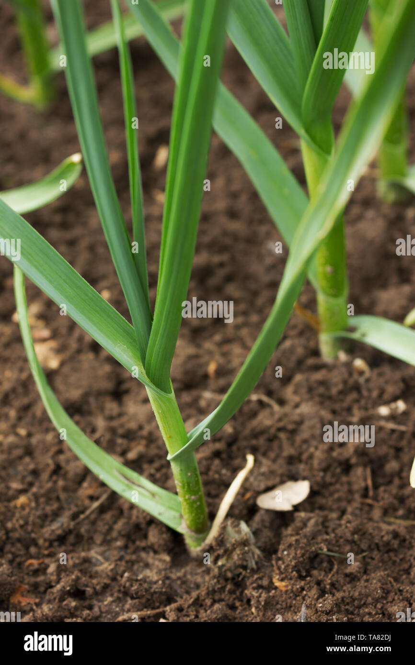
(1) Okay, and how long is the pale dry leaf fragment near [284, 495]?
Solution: 3 centimetres
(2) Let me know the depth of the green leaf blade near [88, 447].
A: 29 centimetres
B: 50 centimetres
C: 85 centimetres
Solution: B
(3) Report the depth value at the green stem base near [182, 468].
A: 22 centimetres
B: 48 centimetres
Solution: B
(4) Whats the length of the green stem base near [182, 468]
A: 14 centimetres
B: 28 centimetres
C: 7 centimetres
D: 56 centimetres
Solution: C
